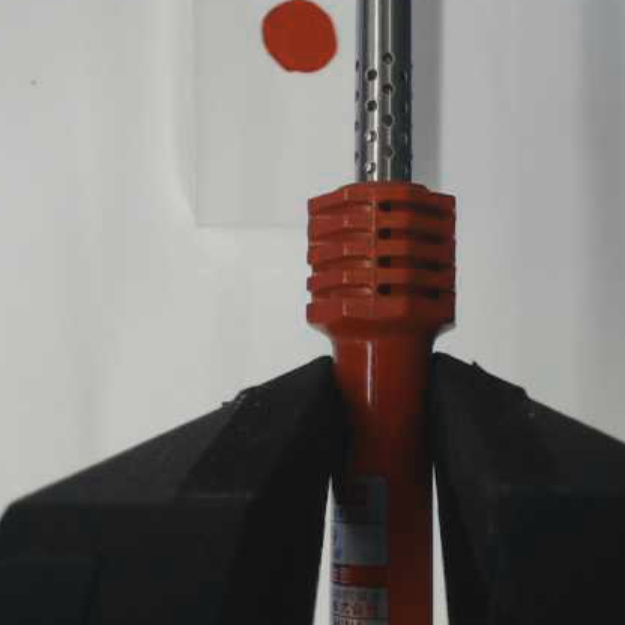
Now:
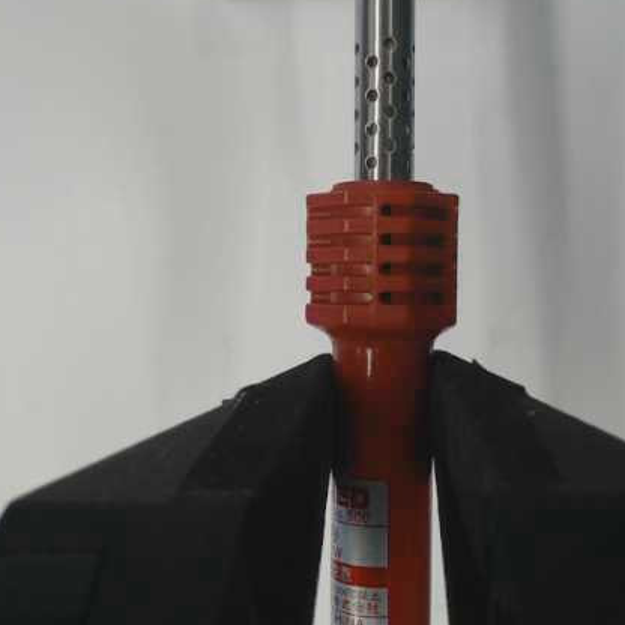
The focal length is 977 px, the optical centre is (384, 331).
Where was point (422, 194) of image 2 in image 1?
on the gripper
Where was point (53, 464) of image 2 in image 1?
hidden
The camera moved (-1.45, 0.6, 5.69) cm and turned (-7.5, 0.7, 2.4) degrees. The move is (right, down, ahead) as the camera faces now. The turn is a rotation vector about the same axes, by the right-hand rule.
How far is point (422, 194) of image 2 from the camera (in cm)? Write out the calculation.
In image 1: it moves with the camera, so can't triangulate
Estimated depth ≈ 14.9 cm
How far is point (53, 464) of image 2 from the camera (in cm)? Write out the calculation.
In image 1: hidden, so can't triangulate
Estimated depth ≈ 23.5 cm
